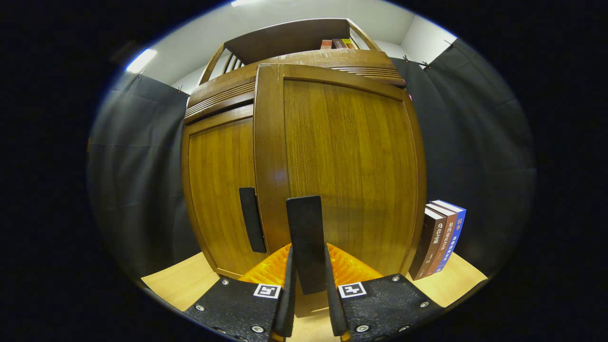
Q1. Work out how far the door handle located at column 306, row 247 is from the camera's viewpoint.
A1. 12.3 centimeters

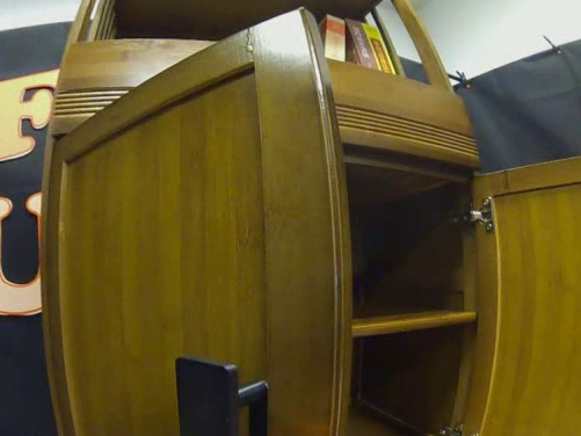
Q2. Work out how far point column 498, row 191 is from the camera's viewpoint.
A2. 51.5 centimeters

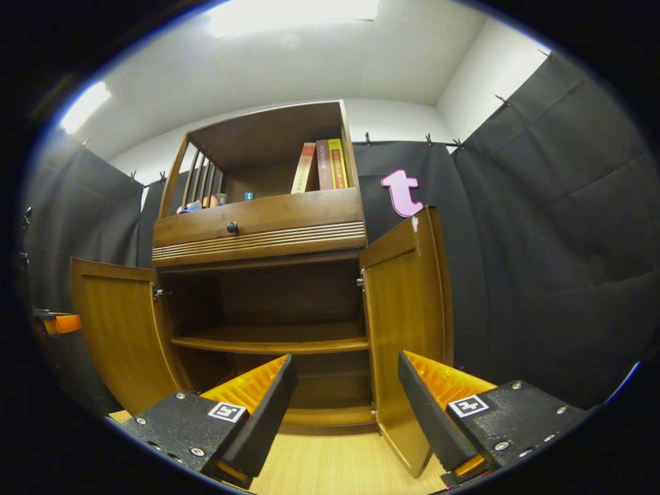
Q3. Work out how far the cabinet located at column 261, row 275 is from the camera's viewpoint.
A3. 85.5 centimeters

